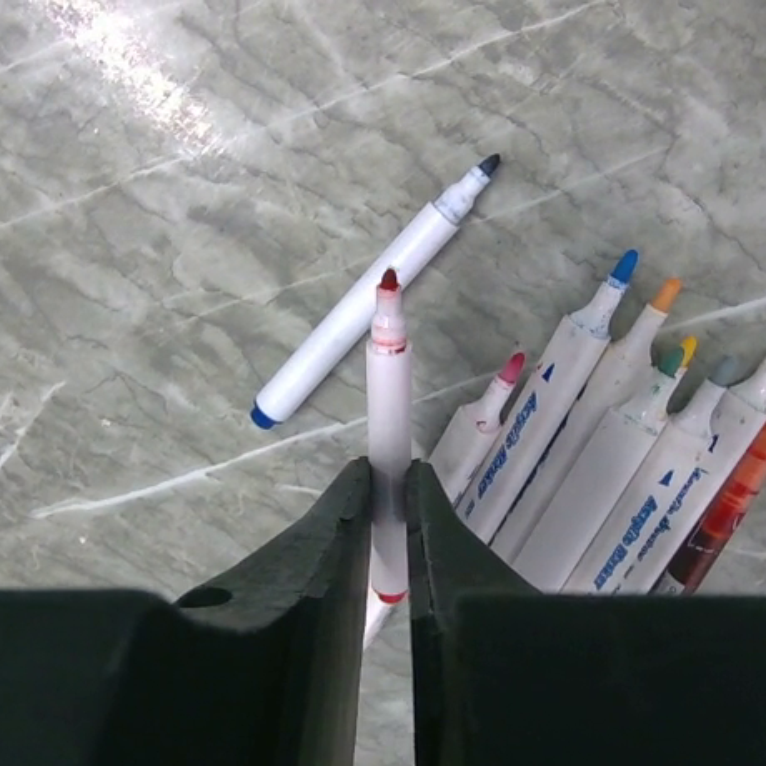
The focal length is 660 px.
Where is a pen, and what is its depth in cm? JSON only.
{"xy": [435, 225], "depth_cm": 14.6}
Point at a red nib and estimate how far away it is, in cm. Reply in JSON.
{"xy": [512, 370], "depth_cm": 16.0}
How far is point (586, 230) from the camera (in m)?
0.152
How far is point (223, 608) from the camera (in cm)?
6.9
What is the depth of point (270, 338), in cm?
16.7
